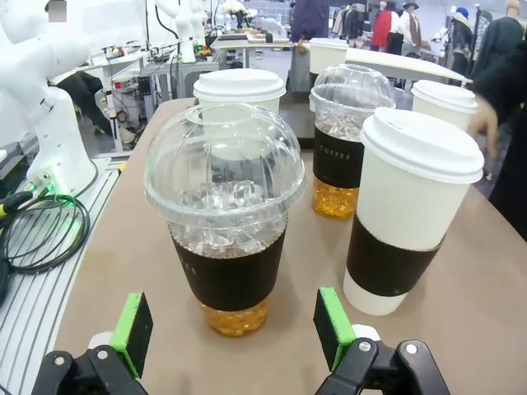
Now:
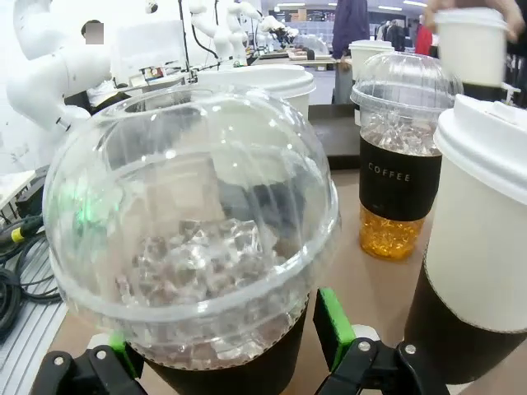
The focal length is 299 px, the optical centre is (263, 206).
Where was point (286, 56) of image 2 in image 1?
[245, 38]
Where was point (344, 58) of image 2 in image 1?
[302, 42]
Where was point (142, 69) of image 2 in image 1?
[104, 48]
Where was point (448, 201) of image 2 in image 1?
[367, 169]
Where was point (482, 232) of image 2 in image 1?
[384, 186]
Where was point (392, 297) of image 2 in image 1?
[338, 244]
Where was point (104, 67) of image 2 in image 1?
[85, 52]
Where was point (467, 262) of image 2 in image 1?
[378, 204]
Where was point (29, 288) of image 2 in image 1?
[14, 261]
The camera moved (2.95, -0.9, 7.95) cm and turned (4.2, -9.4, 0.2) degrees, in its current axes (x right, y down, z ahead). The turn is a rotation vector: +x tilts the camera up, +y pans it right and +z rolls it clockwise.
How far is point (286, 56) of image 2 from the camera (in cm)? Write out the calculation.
In image 1: (245, 38)
Lens distortion: too large to triangulate
Depth by eye ≈ 219.8 cm
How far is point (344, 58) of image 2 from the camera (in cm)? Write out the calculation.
In image 1: (302, 42)
Lens distortion: too large to triangulate
Depth by eye ≈ 216.3 cm
